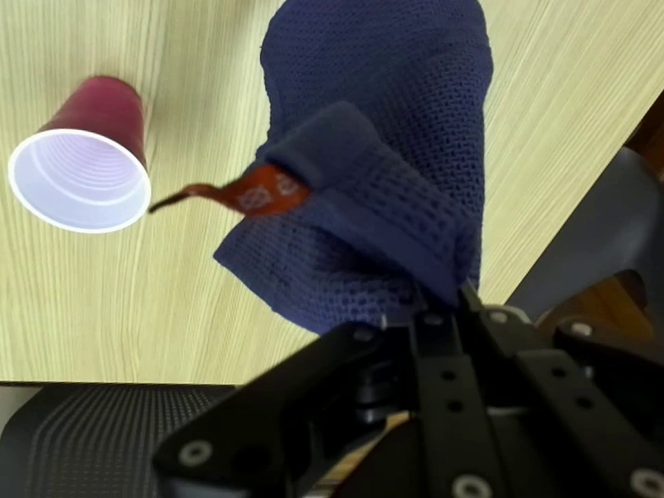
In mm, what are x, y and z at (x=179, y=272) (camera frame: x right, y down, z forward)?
(-181, 27, 604)

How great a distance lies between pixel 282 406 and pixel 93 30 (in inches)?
16.35

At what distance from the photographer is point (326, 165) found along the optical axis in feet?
0.508

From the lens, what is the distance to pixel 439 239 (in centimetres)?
14.5

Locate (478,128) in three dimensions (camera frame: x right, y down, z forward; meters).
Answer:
(0.052, -0.043, 0.179)

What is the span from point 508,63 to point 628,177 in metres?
0.605

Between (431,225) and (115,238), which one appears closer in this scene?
(431,225)

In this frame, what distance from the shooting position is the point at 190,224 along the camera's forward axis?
0.558m

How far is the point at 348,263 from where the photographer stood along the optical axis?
16.3cm

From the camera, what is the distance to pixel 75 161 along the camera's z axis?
41.6 centimetres

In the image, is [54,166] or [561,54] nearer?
[54,166]

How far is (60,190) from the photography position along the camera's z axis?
40.3 centimetres

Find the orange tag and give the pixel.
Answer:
(276, 193)

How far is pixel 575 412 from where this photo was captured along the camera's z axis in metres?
0.084

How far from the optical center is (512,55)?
476 mm

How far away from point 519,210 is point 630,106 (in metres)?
0.163

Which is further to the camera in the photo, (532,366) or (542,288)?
(542,288)

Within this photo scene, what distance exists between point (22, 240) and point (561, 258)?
1005 millimetres
